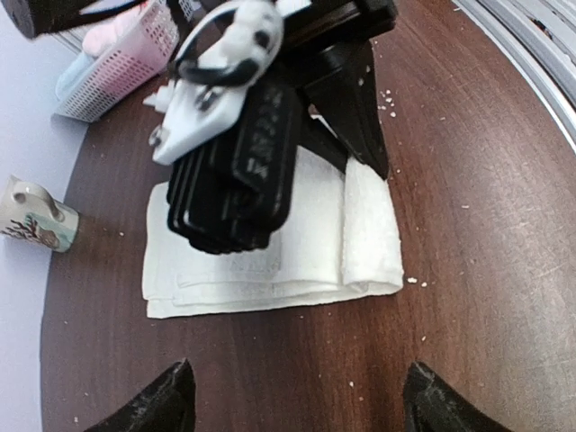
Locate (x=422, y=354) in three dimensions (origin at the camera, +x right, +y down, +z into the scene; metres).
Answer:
(0.065, 0.067, 0.138)

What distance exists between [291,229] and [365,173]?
0.189 ft

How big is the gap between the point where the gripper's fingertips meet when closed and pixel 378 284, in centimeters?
7.8

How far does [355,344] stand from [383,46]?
0.770 ft

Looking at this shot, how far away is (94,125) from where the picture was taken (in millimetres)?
545

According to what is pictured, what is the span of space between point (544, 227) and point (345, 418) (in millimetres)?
151

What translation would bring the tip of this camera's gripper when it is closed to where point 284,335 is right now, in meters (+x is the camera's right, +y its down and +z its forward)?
(-0.008, 0.015, 0.085)

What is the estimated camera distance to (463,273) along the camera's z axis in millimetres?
142

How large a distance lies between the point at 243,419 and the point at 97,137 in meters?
0.576

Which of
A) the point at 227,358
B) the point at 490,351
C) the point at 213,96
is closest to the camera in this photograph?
the point at 213,96

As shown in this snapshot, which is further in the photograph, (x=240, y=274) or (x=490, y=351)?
(x=240, y=274)

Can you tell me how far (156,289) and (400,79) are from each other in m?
0.259

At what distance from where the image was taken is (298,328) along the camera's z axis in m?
0.176

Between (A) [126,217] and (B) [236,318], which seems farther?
(A) [126,217]

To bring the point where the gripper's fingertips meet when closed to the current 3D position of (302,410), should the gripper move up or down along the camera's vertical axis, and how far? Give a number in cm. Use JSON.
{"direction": "down", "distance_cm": 5.6}

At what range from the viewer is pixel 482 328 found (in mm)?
128

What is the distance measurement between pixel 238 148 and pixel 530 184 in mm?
162

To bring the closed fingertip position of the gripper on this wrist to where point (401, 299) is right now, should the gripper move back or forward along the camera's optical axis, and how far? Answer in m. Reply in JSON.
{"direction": "forward", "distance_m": 0.060}

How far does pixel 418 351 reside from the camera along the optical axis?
139mm

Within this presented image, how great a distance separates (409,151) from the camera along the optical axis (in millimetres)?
181

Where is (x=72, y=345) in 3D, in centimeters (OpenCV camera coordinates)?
(-29.5, 15.8, 30.4)

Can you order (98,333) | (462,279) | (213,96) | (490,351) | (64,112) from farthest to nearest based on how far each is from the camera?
(64,112) → (98,333) → (462,279) → (490,351) → (213,96)

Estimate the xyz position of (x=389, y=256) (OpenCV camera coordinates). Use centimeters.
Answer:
(4.4, 1.5, 13.9)

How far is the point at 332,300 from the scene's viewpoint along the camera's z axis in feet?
0.560

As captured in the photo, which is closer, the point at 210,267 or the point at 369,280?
the point at 369,280

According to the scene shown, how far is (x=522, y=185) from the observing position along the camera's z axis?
0.456 ft

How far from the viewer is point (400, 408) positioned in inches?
5.19
